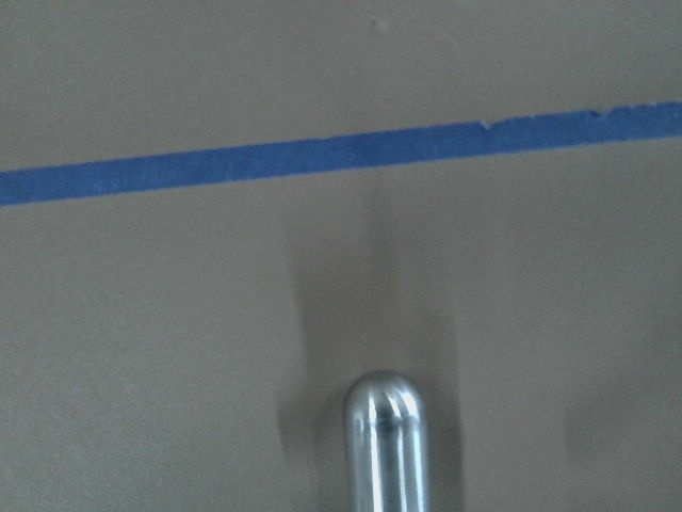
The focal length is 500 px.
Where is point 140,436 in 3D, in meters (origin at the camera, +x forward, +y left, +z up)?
(0.160, 0.065, -0.057)

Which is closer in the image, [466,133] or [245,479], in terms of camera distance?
[466,133]

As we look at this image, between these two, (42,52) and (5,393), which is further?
(5,393)

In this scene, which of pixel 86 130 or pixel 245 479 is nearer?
pixel 86 130

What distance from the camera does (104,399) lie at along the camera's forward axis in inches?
6.19

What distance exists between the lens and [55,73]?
138mm

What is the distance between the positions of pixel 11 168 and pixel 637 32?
18.1 centimetres

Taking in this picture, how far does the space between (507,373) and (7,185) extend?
160mm

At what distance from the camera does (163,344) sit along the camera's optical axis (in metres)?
0.153

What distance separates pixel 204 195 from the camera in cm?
14.4

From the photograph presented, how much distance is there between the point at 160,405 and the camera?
15.8 centimetres

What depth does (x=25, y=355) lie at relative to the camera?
15.4 centimetres

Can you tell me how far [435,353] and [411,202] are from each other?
48 millimetres

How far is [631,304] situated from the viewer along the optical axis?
15.1 centimetres

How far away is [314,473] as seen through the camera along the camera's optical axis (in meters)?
0.162

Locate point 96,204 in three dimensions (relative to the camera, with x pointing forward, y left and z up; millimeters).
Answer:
(145, 72, 16)

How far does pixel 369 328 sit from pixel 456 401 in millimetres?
37

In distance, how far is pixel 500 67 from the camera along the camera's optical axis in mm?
137

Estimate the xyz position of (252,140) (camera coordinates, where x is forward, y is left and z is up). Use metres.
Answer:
(0.141, 0.026, 0.034)

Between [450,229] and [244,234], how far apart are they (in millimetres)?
61

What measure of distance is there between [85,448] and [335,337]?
0.090 metres
